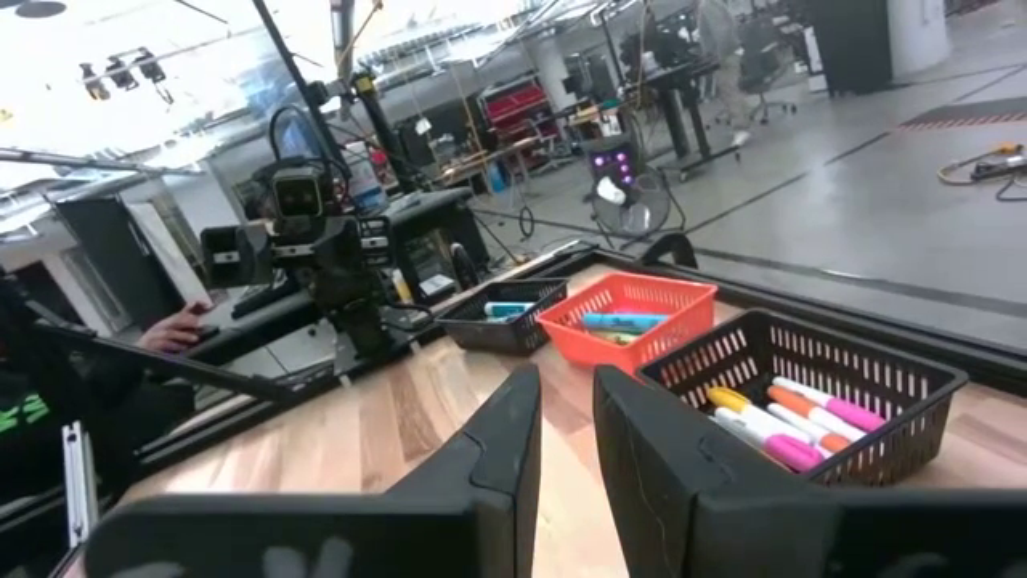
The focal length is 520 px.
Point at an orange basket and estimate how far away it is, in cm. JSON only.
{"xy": [626, 294], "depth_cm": 55.9}
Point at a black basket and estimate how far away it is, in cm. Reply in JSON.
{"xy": [764, 345], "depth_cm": 38.8}
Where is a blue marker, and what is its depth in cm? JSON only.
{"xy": [604, 321], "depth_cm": 52.9}
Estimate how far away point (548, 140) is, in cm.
461.3
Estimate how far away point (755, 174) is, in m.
4.00
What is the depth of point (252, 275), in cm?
50.6
